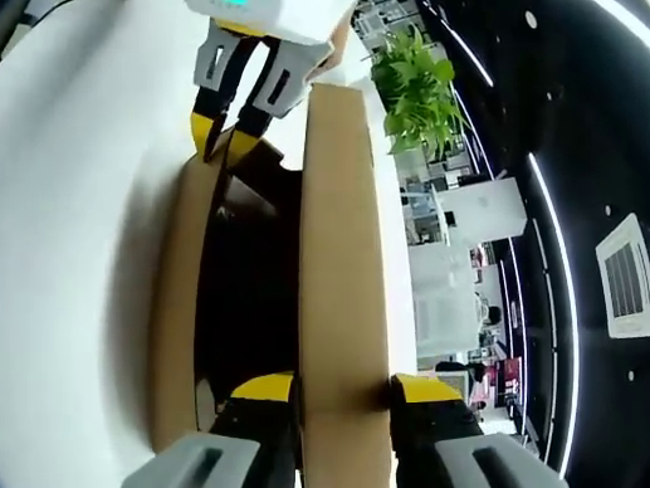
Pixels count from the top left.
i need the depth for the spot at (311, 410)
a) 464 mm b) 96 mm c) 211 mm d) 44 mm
b)
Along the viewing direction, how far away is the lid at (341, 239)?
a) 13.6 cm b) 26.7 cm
a)
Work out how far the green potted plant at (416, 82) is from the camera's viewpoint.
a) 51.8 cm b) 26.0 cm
a)
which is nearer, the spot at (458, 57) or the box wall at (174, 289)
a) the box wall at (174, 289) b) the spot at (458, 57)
a)
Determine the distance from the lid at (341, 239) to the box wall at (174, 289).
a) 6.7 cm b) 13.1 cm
b)
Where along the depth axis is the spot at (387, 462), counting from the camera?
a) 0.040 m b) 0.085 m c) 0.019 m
b)
